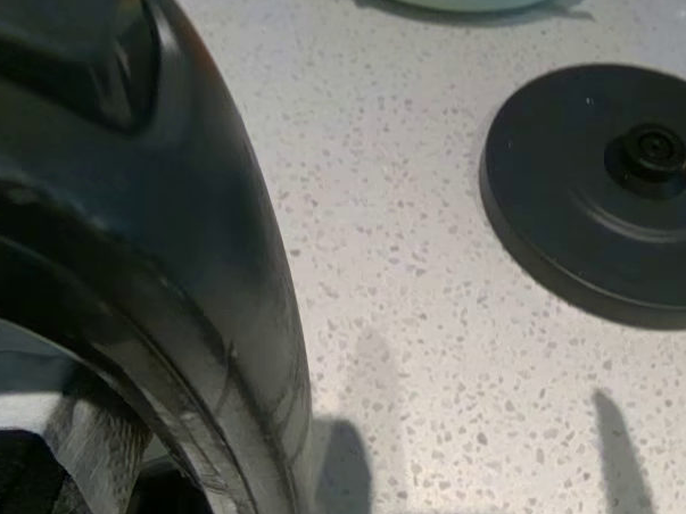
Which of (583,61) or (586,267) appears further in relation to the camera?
(583,61)

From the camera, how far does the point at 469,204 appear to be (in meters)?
0.319

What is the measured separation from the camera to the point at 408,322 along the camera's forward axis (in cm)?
28.5

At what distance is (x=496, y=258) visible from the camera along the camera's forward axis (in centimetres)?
30.4

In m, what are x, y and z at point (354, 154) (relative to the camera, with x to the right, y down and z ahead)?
(0.006, -0.047, 0.332)

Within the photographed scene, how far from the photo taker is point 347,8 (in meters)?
0.390

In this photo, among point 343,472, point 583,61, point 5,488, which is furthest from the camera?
point 583,61

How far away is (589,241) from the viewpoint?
11.41 inches

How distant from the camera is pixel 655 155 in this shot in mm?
299

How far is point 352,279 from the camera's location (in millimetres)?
295

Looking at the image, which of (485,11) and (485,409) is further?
(485,11)

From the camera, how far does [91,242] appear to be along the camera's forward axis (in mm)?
63

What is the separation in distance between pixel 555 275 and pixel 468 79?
12.5 cm

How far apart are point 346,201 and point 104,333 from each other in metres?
0.250

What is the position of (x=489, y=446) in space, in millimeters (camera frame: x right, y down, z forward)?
(52, 67, 258)

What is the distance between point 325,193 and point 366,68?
0.083 m

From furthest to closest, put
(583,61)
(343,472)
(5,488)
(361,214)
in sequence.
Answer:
(583,61)
(361,214)
(343,472)
(5,488)

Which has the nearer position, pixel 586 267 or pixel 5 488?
pixel 5 488

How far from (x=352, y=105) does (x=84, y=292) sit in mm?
294

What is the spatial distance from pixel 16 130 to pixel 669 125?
32.6 centimetres

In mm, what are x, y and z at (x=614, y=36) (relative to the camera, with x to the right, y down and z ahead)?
(152, -123, 390)

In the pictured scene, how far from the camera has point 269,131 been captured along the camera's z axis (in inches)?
13.28

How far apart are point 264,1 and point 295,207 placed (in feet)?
0.454
